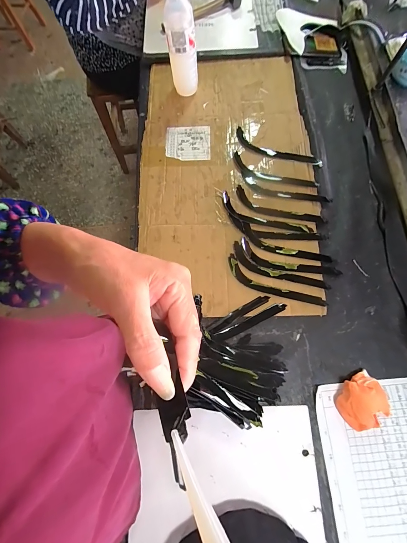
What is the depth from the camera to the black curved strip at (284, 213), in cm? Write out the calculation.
Opposite edges: (236, 189), (323, 222)
Actual size across the line of sight ≈ 21.1 cm
Apparent size = √((323 - 236)² + (222 - 189)²) = 93 px
Focal length ≈ 270 px
Distance = focal length · actual size / apparent size = 270 · 21.1 / 93 = 61.3 cm
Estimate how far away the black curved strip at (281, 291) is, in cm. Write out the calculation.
Opposite edges: (228, 257), (326, 306)
Actual size across the line of sight ≈ 22.5 cm
Apparent size = √((326 - 228)² + (306 - 257)²) = 110 px
Distance = focal length · actual size / apparent size = 270 · 22.5 / 110 = 55.2 cm
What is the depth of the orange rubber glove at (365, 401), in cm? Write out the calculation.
Opposite edges: (347, 380), (379, 427)
Actual size across the line of sight ≈ 10.0 cm
Apparent size = √((379 - 347)² + (427 - 380)²) = 57 px
Distance = focal length · actual size / apparent size = 270 · 10.0 / 57 = 47.4 cm
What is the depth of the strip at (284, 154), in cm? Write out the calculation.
Opposite edges: (236, 133), (321, 167)
Actual size across the line of sight ≈ 22.0 cm
Apparent size = √((321 - 236)² + (167 - 133)²) = 92 px
Distance = focal length · actual size / apparent size = 270 · 22.0 / 92 = 64.6 cm
